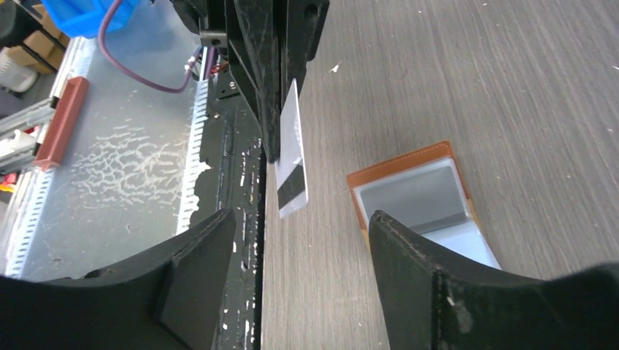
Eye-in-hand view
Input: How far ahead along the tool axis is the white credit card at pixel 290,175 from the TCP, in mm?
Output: ~16 mm
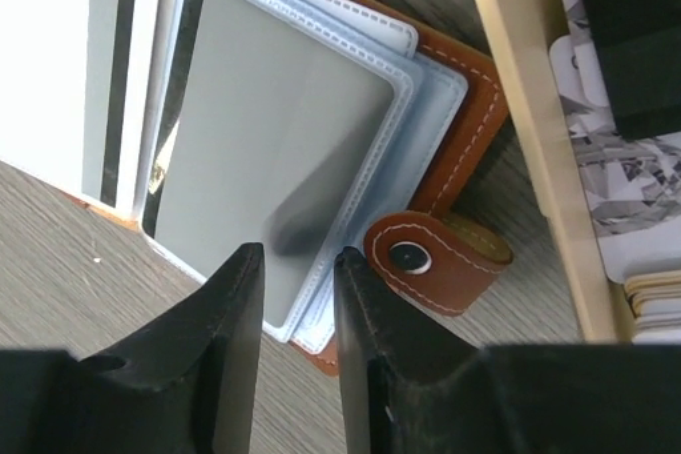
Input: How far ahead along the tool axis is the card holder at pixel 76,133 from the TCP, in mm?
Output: ~39 mm
